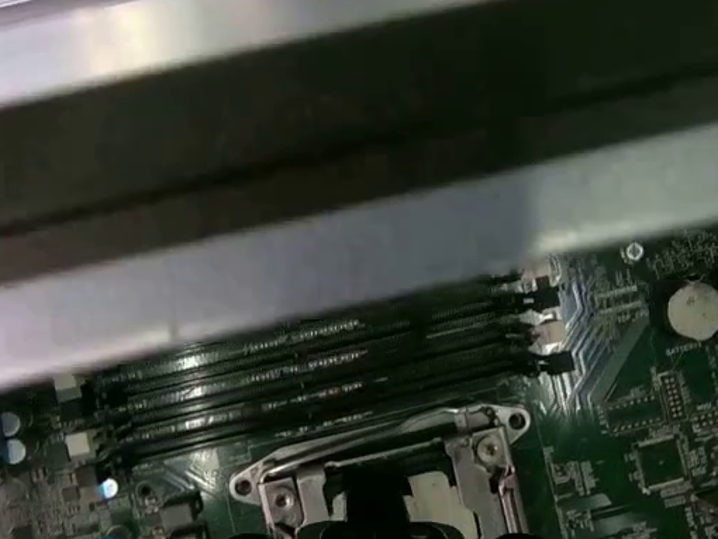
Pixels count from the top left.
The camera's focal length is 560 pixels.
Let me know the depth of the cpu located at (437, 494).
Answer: Roughly 18.1 cm.
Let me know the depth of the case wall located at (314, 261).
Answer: Roughly 3.8 cm.
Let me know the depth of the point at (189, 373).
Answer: Roughly 18.4 cm.
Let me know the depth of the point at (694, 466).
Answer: Roughly 19.4 cm.
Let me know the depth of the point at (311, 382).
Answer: Roughly 18.7 cm.
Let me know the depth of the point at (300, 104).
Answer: Roughly 3.8 cm.
